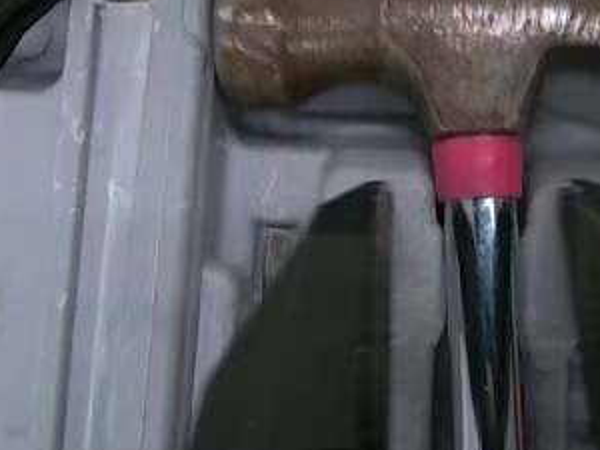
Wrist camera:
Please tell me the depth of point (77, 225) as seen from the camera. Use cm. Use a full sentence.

Looking through the camera, point (77, 225) is about 11.6 cm away.

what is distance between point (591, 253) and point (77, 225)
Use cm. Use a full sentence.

Measured in 3D, the distance from point (591, 253) to point (77, 225) is 7.0 cm.

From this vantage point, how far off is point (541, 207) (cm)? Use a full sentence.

Seen from the camera, point (541, 207) lies at a depth of 10.6 cm.

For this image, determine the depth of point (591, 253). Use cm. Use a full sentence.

Point (591, 253) appears at a camera distance of 8.7 cm.

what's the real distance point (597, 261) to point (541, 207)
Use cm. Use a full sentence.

Point (597, 261) and point (541, 207) sit about 2.3 cm from each other.

